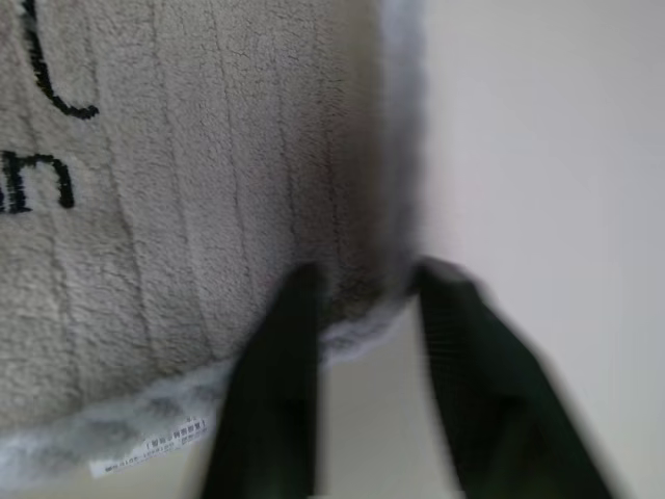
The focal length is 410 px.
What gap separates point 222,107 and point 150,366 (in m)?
0.06

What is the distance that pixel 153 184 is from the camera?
0.282 ft

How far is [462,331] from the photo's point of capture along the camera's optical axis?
0.07 m

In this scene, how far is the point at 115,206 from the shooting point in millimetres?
83

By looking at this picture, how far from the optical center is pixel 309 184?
0.325ft

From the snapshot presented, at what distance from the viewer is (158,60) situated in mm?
85

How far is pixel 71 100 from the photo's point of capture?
3.15 inches

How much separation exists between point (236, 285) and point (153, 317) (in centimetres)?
1.8

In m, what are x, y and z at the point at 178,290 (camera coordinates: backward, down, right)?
(-0.087, 0.008, -0.032)

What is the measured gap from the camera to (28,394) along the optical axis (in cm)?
7.5

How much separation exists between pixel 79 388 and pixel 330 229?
0.203 feet

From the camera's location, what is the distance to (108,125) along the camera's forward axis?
0.271 feet

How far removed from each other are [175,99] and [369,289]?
62mm

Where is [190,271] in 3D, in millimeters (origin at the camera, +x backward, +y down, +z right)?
(-88, 5, -30)

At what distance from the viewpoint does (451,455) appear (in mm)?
76

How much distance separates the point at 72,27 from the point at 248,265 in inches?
2.29

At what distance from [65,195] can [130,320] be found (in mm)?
27

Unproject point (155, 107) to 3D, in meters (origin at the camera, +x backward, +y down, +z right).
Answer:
(-0.086, -0.030, -0.036)
